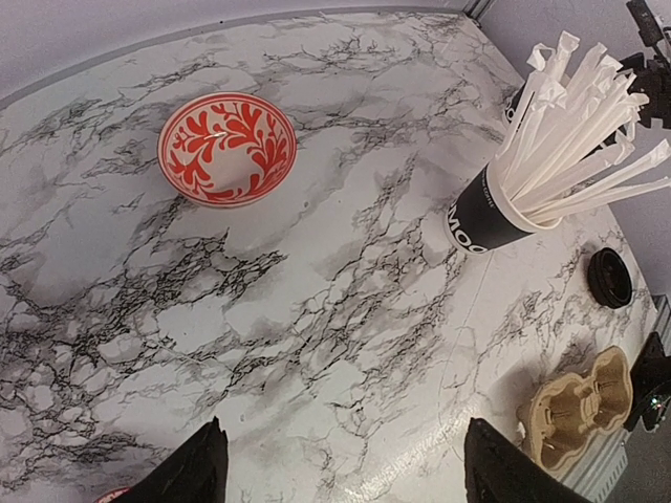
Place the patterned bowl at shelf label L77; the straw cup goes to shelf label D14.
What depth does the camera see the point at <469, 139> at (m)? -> 0.434 m.
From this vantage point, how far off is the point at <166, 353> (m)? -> 0.256 m.
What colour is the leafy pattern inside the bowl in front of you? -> The leafy pattern is orange-red.
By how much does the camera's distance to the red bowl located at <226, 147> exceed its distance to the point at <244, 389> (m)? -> 0.045 m.
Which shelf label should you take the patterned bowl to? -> Shelf label L77
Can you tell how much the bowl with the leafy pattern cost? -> No, I can't tell its price from the photo.
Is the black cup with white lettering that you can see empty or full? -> It is full of white wrapped sticks that look like straws.
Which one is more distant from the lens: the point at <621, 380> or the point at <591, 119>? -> The point at <621, 380>.
